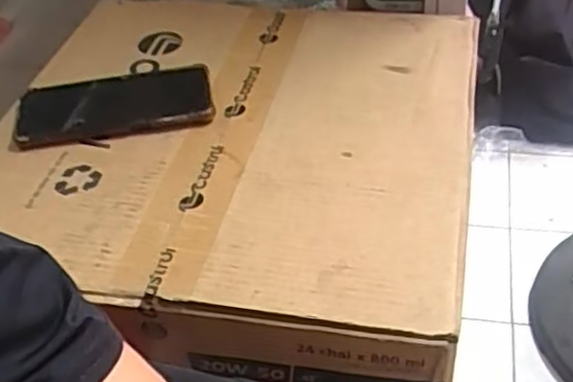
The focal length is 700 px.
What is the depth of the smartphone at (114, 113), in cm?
59.9
